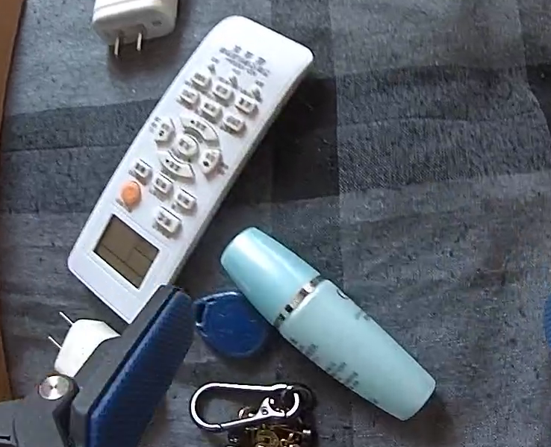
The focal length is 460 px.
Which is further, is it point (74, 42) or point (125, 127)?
point (74, 42)

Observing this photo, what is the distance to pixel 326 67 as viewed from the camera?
18.8 cm

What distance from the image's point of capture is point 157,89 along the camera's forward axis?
206 millimetres

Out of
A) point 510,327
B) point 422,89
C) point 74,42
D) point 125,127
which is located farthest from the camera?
point 74,42

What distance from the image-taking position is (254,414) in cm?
17.1

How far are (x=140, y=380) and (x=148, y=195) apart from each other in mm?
102

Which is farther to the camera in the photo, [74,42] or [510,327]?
[74,42]

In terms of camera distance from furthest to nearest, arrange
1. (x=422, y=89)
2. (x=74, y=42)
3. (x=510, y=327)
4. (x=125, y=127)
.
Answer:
(x=74, y=42), (x=125, y=127), (x=422, y=89), (x=510, y=327)

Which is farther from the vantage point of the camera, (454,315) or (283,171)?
(283,171)

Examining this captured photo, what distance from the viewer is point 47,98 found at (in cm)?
21.7

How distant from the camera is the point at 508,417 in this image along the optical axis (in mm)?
146

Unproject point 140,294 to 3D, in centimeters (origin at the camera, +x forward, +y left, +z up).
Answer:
(17.8, 5.4, -2.9)

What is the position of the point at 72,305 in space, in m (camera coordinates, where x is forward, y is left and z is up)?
(0.193, 0.093, -0.039)

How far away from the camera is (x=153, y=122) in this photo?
0.19m

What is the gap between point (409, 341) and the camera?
16.0cm

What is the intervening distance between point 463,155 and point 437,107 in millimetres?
23

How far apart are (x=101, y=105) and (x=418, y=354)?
7.08 inches

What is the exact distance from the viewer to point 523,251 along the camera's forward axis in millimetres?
155

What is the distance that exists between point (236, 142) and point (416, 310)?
9.3 centimetres

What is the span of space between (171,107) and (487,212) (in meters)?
0.13

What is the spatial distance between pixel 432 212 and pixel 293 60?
82 mm

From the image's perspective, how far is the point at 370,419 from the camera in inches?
6.31

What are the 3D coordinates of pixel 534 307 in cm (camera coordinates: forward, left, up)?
(15.0, -9.4, -3.4)
